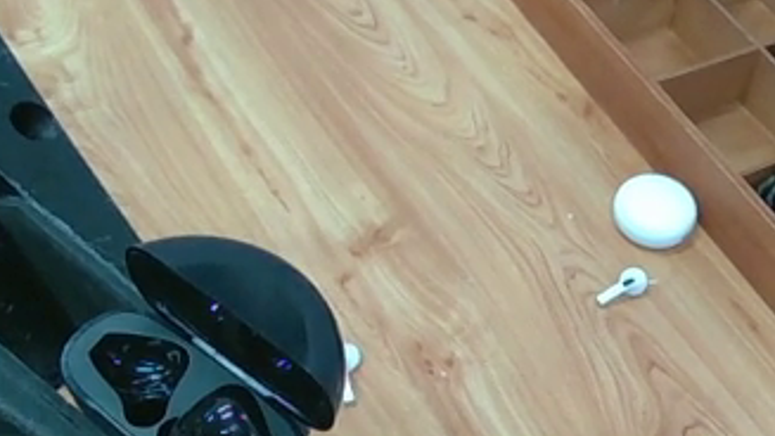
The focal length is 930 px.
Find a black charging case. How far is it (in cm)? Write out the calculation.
Pixel: (238, 358)
Endpoints: (137, 313), (328, 428)
Size in pixels = √((328 − 137)² + (428 − 313)²) = 223 px
Real size ≈ 4.1 cm
Depth = focal length × real size ÷ size in pixels = 930 × 4.1 ÷ 223 = 17.1 cm
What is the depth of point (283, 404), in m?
0.16
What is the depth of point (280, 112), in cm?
57.5
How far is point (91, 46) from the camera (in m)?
0.59
